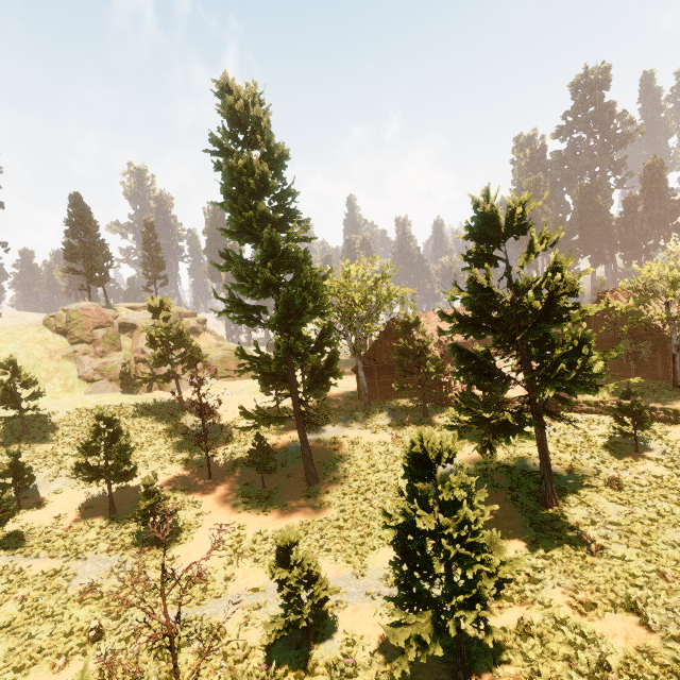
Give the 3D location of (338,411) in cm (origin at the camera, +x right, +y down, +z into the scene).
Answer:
(-15, 695, 3297)

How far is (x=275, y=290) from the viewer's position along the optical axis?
2072 centimetres

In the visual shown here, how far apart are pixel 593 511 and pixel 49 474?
31.5 metres

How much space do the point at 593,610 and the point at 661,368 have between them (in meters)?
28.5

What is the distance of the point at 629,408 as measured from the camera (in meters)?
18.6

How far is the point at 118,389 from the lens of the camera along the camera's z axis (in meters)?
38.9

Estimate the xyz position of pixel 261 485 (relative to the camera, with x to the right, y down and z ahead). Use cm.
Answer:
(-521, 968, 2270)

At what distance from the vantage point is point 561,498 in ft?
50.8

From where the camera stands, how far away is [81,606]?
42.3 feet

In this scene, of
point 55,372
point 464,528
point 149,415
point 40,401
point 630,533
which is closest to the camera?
point 464,528

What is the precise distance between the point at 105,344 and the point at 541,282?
44727mm

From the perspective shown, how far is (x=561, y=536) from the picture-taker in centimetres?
1335

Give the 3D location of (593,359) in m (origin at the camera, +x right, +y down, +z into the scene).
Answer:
(8.34, 0.65, 11.19)

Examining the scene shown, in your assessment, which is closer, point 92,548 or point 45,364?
point 92,548

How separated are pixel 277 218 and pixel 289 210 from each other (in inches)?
67.5

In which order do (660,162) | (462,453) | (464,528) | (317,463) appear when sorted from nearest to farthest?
(464,528)
(462,453)
(317,463)
(660,162)

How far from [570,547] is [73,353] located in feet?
155

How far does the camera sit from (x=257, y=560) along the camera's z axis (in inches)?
622

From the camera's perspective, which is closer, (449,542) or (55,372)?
(449,542)

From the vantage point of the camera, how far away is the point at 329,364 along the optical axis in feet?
72.9

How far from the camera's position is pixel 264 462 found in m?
21.6

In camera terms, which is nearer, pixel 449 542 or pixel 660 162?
pixel 449 542

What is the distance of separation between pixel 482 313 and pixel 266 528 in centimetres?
1561
